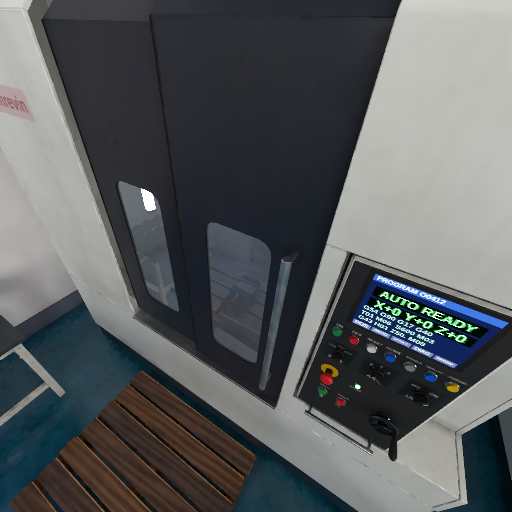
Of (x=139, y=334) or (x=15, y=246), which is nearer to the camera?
(x=139, y=334)

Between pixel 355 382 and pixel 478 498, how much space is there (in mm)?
1685

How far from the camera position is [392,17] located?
34.2 cm

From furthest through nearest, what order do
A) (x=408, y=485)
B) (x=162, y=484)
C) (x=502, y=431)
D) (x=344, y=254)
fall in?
(x=502, y=431) > (x=162, y=484) > (x=408, y=485) > (x=344, y=254)

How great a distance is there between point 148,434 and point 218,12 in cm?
199.6

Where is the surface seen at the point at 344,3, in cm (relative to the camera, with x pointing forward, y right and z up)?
(36.9, 13.3, 38.0)

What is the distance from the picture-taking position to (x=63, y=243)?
1.429 metres

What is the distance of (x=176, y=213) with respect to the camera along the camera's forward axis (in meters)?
0.846

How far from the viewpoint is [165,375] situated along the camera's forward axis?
181.9cm

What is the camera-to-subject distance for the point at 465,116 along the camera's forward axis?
34.0 centimetres

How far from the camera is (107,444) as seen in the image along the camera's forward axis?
4.850 feet

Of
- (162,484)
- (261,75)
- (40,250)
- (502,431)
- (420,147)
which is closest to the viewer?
(420,147)

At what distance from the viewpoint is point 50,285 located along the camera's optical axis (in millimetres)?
2113

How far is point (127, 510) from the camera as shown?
1272 mm

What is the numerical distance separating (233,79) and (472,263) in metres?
0.565

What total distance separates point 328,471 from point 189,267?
47.47 inches

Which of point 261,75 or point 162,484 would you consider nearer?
point 261,75

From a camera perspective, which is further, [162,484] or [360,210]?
[162,484]

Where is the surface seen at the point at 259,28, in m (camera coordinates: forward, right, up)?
(0.425, 0.006, 0.396)

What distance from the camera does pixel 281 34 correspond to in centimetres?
41.4

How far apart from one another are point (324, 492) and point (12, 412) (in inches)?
75.87

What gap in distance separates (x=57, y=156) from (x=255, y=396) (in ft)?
4.308

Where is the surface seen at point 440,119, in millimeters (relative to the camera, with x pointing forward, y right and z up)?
(355, 267, 198)
